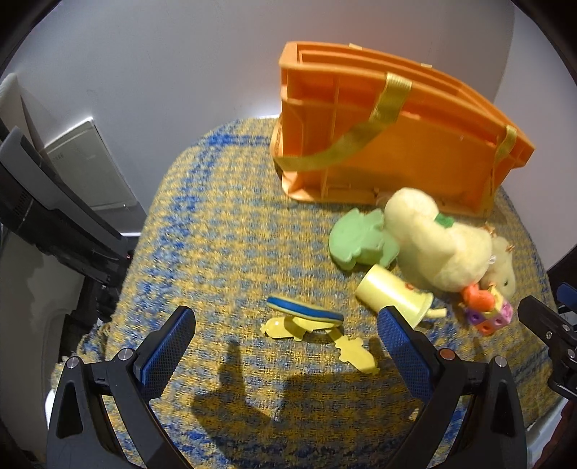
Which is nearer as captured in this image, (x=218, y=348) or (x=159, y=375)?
(x=159, y=375)

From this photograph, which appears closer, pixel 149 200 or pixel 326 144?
pixel 326 144

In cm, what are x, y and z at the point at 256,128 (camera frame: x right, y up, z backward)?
(-4.8, 18.0, -31.9)

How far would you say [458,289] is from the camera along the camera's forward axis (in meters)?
0.147

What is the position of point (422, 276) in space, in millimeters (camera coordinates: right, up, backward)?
(121, -30, -170)

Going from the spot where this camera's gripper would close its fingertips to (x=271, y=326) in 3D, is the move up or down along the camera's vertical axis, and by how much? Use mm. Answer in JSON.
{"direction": "down", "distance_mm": 29}

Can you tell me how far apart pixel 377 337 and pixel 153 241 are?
0.756 ft

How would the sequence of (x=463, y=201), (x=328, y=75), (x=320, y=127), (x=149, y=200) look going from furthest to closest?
(x=149, y=200) → (x=463, y=201) → (x=320, y=127) → (x=328, y=75)

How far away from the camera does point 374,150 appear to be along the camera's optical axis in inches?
7.00

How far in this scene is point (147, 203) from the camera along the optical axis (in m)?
0.564

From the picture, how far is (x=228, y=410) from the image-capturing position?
12.5 cm

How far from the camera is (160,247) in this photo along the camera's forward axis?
7.82 inches

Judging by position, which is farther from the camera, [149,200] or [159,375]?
[149,200]

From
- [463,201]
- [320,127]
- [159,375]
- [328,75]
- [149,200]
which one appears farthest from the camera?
[149,200]

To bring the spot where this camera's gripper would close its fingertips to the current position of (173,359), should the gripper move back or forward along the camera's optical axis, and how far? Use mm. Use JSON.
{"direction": "back", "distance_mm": 52}

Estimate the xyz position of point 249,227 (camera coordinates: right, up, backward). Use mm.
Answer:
(-36, 14, -211)

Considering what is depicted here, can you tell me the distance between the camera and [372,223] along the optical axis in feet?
0.579

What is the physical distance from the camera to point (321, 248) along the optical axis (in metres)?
0.198

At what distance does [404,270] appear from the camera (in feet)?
0.599

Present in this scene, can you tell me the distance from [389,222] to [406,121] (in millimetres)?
90

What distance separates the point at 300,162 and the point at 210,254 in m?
0.117

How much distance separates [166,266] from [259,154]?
18.2cm

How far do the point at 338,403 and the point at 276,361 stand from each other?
0.058 meters

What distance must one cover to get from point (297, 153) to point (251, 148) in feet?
0.383

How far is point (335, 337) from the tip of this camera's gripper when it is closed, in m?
0.059

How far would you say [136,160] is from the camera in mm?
430

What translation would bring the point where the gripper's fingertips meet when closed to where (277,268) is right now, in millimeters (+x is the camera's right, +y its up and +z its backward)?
(-8, 12, -57)
